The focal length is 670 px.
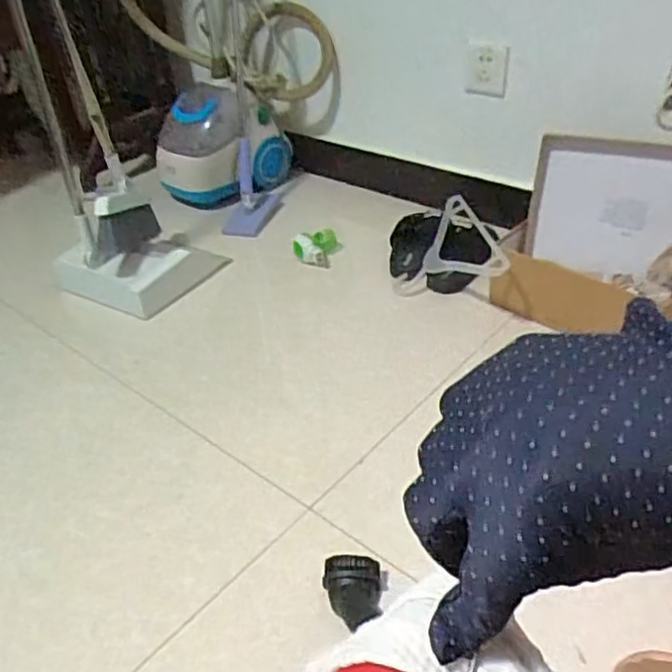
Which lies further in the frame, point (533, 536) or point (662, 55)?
point (662, 55)

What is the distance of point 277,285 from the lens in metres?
1.335

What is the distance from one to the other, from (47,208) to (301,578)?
47.54 inches

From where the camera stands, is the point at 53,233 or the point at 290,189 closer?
the point at 53,233

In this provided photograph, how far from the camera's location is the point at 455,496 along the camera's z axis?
0.219 m

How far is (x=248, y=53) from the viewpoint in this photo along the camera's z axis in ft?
5.279

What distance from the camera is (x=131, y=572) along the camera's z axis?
2.733 feet

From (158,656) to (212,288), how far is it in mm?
760

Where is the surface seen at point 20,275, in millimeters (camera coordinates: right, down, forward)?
(-669, -129, 1420)

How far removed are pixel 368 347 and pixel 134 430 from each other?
41.5 cm

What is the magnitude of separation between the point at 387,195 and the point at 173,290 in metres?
0.654

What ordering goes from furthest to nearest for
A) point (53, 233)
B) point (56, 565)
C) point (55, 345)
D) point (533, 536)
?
point (53, 233)
point (55, 345)
point (56, 565)
point (533, 536)

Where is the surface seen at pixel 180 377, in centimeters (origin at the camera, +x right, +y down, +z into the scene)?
(-26.4, 7.0, 114.1)

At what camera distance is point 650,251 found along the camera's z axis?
4.143 feet

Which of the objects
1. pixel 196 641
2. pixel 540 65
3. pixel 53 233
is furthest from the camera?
pixel 53 233

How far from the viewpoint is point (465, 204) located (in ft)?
4.800

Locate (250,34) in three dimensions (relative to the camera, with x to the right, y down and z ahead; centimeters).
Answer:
(-20.0, -70.4, 156.5)

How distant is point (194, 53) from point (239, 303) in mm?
751

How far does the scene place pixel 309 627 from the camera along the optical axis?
76.3 centimetres

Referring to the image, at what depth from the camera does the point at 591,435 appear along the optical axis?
7.72 inches

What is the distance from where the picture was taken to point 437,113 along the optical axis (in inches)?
58.97

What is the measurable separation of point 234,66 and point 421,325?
0.858m

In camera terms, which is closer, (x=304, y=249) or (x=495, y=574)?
(x=495, y=574)
